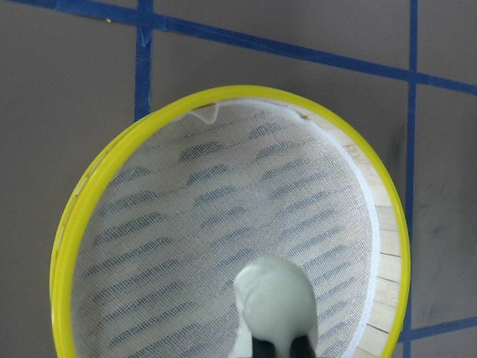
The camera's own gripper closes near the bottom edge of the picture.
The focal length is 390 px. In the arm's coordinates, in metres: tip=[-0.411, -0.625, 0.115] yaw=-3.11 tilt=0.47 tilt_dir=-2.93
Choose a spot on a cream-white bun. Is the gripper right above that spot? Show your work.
Cream-white bun: pixel (273, 304)
Going straight down, the gripper lands at: (197, 290)
Error right in the picture ≈ -0.006 m, ignoring height (the point only appears right of the landing spot because of the viewpoint)
Error up in the picture ≈ 0.018 m, ignoring height (the point only appears below the landing spot because of the viewpoint)
Picture right, in the arm's axes = (cos(yaw), sin(yaw)) = (cos(-3.11), sin(-3.11)) = (-1.000, -0.032)
Picture up, in the arm's axes = (-sin(yaw), cos(yaw)) = (0.032, -1.000)
Move = error right × picture right + error up × picture up = -0.006 × (-1.000, -0.032) + 0.018 × (0.032, -1.000) = (0.007, -0.018) m
Goal = tip + move = (-0.411, -0.625) + (0.007, -0.018) = (-0.404, -0.643) m
Length of the move = √(0.007² + (-0.018)²) = 0.019 m
Lined up (within 0.02 m)? 0.019 < 0.02, so yes
